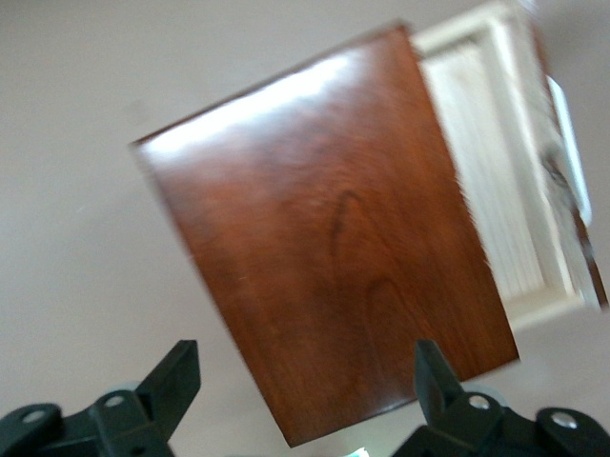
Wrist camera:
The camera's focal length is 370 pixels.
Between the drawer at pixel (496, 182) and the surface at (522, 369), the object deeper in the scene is the surface at (522, 369).
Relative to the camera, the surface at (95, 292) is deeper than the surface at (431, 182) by 240 mm.
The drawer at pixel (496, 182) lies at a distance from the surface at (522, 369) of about 365 mm.
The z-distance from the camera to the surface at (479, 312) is 356 mm.
